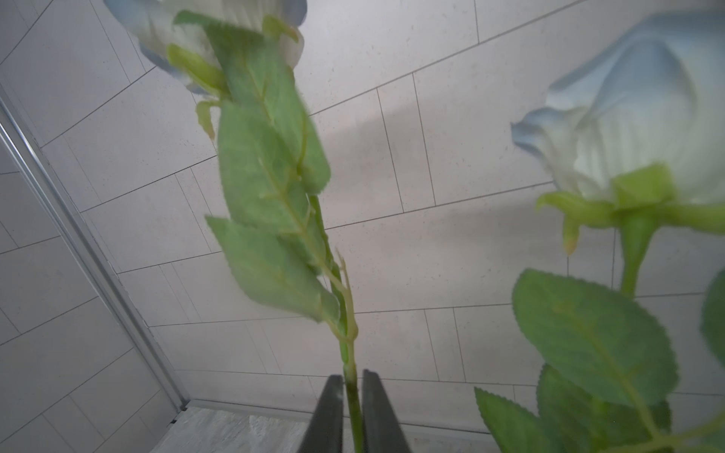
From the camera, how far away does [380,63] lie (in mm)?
249

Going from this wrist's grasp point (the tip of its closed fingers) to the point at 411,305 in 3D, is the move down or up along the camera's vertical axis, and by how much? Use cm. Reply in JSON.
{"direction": "down", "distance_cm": 3.9}

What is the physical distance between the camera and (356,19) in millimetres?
241

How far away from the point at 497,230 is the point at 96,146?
1.984 feet

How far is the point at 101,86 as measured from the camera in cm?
36.5

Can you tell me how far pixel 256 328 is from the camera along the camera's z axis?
456 mm

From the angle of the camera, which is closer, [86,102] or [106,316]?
[86,102]

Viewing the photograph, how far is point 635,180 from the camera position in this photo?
0.074 meters

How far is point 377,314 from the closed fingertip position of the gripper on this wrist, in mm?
275

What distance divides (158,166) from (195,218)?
0.291ft

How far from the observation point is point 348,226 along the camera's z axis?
0.326 metres

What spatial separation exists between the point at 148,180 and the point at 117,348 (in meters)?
0.390

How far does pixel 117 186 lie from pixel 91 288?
0.245 meters

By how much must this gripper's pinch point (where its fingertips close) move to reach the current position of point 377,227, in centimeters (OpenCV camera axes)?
(2.7, -5.8, 21.9)

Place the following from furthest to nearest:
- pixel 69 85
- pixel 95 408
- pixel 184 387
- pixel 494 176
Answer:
pixel 184 387
pixel 95 408
pixel 69 85
pixel 494 176

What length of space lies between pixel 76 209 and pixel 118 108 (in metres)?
0.263

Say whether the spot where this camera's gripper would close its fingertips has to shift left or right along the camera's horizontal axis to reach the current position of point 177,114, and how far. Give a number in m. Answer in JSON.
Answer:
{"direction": "left", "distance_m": 0.240}

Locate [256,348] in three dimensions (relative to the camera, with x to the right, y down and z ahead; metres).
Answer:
(-0.183, 0.200, 0.477)

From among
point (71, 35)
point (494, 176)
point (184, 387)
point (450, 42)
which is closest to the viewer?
point (450, 42)

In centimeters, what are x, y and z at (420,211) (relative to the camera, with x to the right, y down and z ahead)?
(7.5, -2.4, 29.0)

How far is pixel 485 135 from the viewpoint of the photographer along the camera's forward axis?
245mm

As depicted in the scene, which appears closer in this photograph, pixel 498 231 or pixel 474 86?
pixel 474 86

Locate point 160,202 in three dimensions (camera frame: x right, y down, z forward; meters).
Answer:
(-0.317, -0.048, 0.416)

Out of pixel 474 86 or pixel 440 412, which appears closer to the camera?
pixel 474 86

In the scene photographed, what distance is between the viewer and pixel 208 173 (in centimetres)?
36.3

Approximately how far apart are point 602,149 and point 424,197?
0.206 metres

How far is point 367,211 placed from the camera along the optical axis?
1.017 feet
